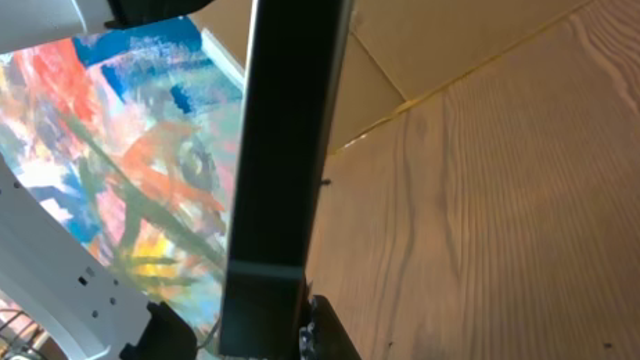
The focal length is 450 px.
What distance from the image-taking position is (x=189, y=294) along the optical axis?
1308 millimetres

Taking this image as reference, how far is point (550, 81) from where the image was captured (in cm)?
58.1

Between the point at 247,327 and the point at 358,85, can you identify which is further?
the point at 358,85

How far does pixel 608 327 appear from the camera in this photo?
1.012 ft

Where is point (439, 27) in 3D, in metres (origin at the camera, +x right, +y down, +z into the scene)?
(0.190, -0.245, 0.734)

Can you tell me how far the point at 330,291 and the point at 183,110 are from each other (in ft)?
1.904

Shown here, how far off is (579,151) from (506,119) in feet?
0.455

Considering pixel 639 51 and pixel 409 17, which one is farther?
pixel 409 17

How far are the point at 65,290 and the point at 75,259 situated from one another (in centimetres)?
2.6

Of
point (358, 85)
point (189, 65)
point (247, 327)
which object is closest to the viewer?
point (247, 327)

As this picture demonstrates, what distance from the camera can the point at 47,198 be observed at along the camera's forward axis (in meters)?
1.216

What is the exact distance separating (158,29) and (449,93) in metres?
0.560

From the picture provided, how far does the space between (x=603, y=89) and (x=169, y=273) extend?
113.0 centimetres

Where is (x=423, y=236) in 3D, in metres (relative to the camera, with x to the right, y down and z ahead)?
(0.113, 0.062, 0.513)

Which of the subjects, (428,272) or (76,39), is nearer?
(428,272)

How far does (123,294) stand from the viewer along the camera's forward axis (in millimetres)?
369

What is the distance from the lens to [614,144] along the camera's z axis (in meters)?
0.430

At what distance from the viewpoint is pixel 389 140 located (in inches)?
30.36

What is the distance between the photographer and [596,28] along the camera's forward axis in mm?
605

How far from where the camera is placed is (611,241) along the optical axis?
35.6cm

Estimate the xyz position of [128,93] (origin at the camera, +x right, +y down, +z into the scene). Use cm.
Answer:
(-42.5, -19.2, 95.4)

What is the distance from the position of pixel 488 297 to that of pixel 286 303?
1.202ft

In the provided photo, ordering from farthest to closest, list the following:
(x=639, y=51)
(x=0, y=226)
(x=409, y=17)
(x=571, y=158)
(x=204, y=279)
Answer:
(x=204, y=279), (x=409, y=17), (x=639, y=51), (x=571, y=158), (x=0, y=226)
